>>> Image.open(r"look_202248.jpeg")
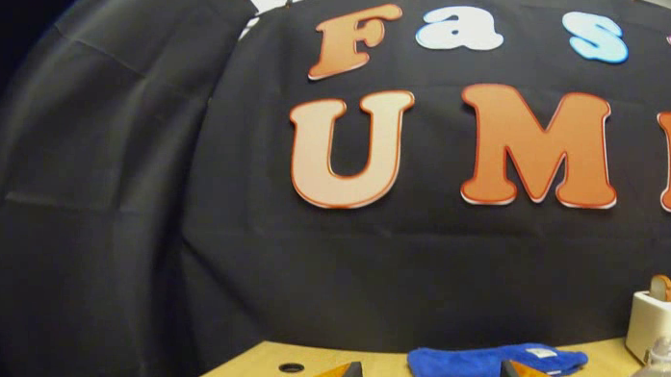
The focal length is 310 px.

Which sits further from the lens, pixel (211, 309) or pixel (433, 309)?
pixel (211, 309)
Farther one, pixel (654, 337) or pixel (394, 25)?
pixel (394, 25)
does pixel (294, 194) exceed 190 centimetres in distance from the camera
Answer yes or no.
no
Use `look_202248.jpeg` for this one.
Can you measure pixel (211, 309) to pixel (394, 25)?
105.0 centimetres
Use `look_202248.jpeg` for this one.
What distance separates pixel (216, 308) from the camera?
79.5 centimetres
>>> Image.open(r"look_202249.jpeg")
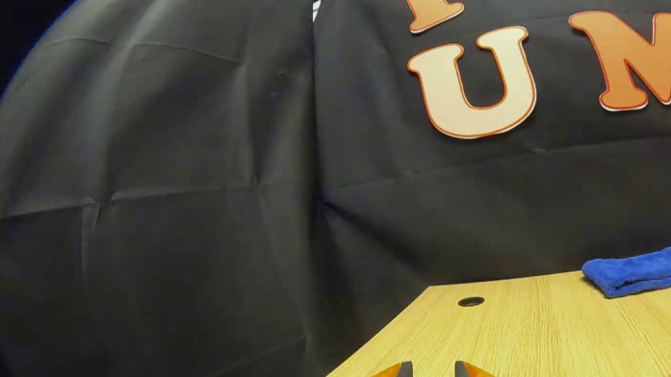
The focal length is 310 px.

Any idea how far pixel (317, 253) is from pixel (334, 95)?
51.4 centimetres
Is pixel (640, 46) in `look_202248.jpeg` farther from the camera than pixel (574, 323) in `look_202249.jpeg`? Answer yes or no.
yes
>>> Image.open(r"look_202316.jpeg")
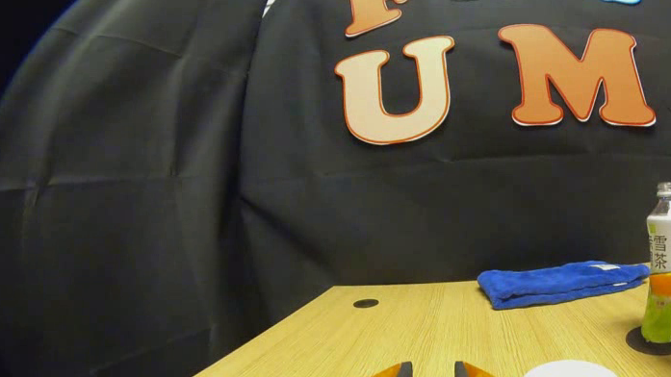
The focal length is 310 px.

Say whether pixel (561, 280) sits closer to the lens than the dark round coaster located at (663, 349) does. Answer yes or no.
no
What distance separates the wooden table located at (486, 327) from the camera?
41.4 centimetres
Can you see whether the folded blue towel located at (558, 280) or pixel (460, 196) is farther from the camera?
pixel (460, 196)
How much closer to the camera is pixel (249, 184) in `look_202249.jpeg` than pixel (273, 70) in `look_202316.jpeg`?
27.0 centimetres
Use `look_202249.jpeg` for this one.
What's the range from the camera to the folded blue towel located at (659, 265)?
31.9 centimetres
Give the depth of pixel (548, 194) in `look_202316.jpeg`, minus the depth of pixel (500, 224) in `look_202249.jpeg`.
-9.0 centimetres
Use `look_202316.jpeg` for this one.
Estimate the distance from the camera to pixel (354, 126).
79.7 centimetres
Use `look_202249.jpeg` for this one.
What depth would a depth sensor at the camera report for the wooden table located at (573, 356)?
24.7 centimetres
